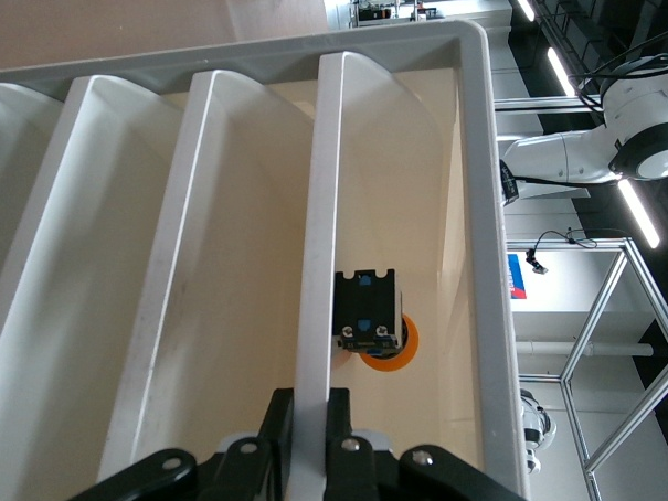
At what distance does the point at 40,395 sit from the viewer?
0.191 m

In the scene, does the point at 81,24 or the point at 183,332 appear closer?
the point at 183,332

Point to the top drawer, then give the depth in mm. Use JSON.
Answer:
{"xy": [314, 302], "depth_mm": 154}

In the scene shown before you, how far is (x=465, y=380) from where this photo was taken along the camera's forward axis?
0.551ft

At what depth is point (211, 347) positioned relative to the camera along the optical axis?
196mm

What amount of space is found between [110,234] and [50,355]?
0.067 m

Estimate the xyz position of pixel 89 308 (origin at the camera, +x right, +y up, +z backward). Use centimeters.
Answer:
(-12.3, -2.9, -21.5)

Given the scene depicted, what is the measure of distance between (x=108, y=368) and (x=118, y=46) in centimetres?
29.4

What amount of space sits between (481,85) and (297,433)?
15.5 cm

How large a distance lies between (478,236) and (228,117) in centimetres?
14.2

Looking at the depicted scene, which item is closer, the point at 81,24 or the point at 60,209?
the point at 60,209

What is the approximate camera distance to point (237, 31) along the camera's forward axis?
24.86 inches

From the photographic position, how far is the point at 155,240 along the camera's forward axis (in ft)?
0.589

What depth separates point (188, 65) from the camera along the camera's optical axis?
8.65 inches

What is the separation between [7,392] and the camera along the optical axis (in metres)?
0.182

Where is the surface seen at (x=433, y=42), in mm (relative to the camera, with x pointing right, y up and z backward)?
(46, 97, -198)

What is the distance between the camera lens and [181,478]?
10.6cm

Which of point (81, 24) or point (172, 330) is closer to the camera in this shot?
point (172, 330)
